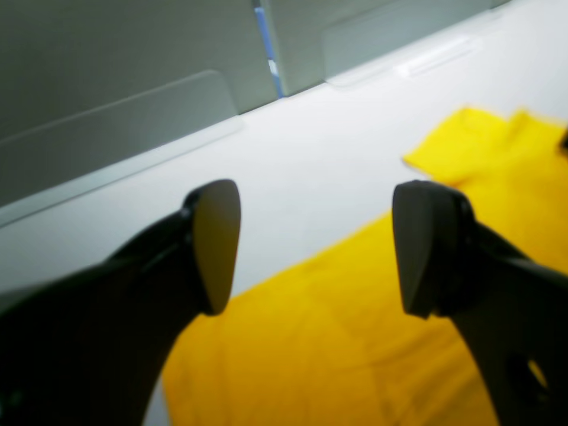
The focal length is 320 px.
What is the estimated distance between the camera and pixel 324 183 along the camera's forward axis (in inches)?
18.64

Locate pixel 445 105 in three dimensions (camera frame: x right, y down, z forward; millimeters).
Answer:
(286, -192, 539)

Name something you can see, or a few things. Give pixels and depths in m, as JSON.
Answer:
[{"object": "shirt", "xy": [380, 316], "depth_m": 0.309}]

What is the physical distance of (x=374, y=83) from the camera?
0.65 m

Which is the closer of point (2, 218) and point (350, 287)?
point (350, 287)

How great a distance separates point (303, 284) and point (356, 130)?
312 millimetres

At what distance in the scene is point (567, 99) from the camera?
0.48 metres

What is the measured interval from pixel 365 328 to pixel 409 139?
0.33m

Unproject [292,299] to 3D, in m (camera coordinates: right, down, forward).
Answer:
(0.010, 0.092, 0.346)

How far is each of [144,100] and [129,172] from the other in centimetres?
12.4

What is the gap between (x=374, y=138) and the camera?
521 mm

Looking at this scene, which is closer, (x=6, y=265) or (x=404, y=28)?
(x=6, y=265)

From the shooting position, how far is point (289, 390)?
281 mm

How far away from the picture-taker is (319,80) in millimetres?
679

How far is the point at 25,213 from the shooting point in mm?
558

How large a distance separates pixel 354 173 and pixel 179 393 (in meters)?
0.34

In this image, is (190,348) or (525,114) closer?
(190,348)

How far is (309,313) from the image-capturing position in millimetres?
330
